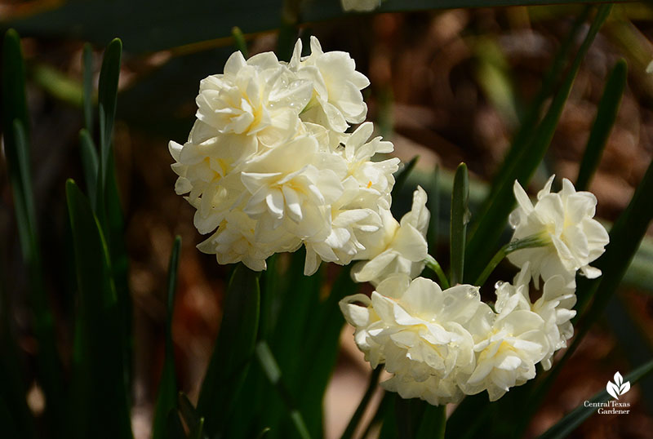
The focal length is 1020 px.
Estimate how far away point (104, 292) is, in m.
0.358
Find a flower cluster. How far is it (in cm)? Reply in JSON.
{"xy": [473, 329], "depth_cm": 30.3}
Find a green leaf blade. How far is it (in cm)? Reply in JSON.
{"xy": [525, 163], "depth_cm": 39.2}
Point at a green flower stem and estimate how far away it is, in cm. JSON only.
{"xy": [507, 251], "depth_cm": 32.1}
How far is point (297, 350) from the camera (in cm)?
44.8
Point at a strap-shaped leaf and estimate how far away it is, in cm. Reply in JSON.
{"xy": [112, 192], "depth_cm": 40.2}
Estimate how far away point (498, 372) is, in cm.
29.8
